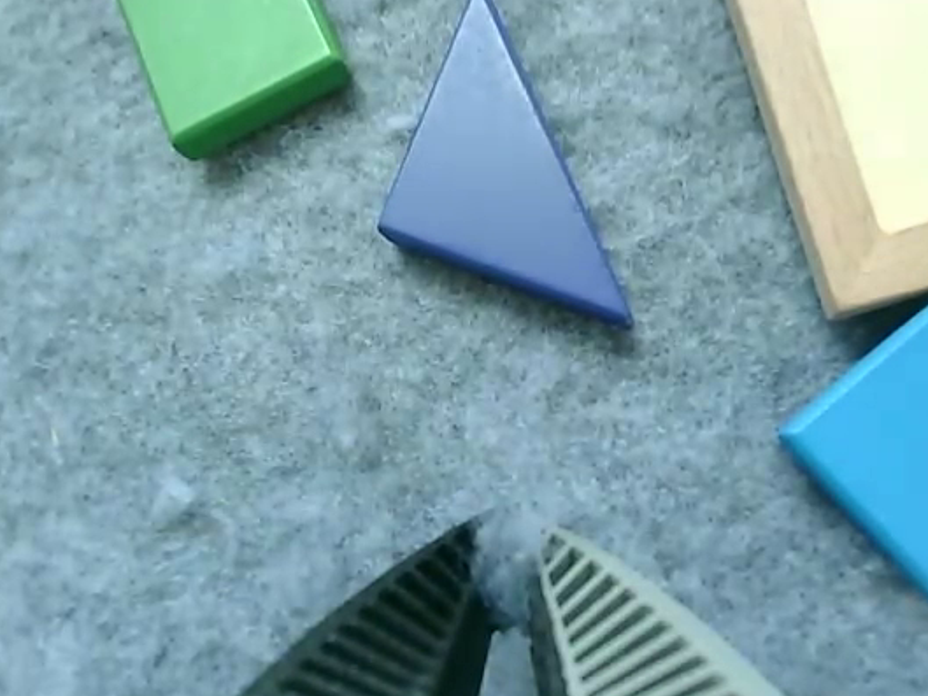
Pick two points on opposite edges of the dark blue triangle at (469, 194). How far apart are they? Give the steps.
Actual size ≈ 3.2 cm
Opposite edges: (382, 233), (560, 154)
Apparent size = √((560 - 382)² + (233 - 154)²) = 195 px
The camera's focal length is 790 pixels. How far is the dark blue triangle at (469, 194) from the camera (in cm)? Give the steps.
Depth = focal length · actual size / apparent size = 790 · 3.2 / 195 = 13.0 cm
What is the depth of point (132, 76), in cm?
15.5
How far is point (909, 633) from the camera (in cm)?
12.3
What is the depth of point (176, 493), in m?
0.145
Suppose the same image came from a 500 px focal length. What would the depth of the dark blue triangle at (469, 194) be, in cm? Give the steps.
Depth = focal length · actual size / apparent size = 500 · 3.2 / 195 = 8.2 cm
